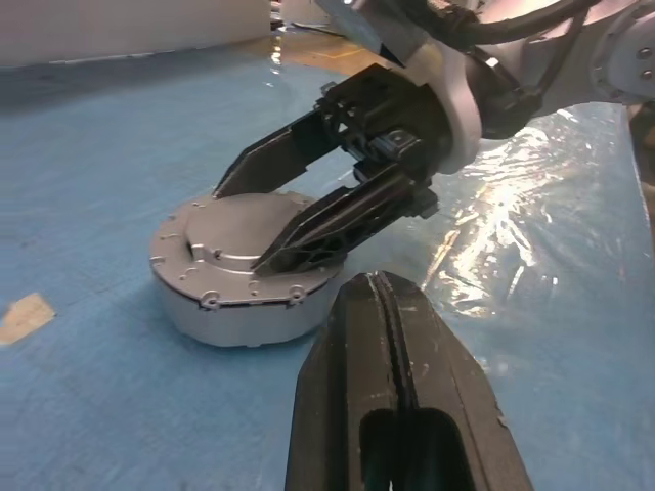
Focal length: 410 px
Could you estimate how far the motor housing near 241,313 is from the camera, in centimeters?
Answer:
15.8 centimeters.
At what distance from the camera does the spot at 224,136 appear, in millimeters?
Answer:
376 millimeters.
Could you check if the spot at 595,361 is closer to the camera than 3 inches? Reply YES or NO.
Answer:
NO.
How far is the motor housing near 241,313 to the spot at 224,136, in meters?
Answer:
0.262 meters.
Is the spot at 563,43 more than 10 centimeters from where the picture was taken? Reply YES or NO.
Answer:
YES.
